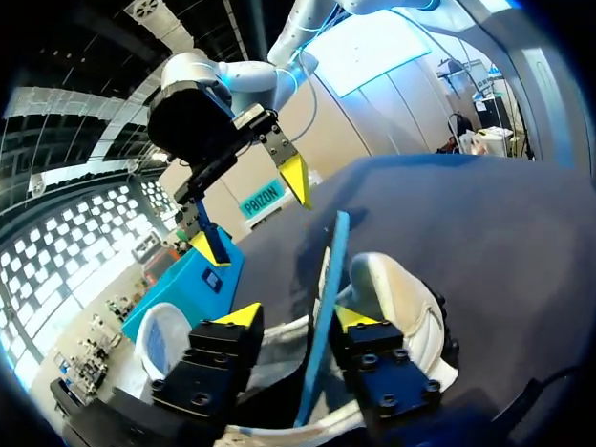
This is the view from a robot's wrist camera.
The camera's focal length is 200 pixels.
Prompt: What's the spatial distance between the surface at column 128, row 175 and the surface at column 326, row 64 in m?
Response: 8.09

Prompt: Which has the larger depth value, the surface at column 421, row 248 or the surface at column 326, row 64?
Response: surface at column 326, row 64

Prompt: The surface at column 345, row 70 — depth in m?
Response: 1.42

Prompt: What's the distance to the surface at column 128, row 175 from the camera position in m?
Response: 5.67

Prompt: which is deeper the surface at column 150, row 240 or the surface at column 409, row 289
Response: surface at column 150, row 240

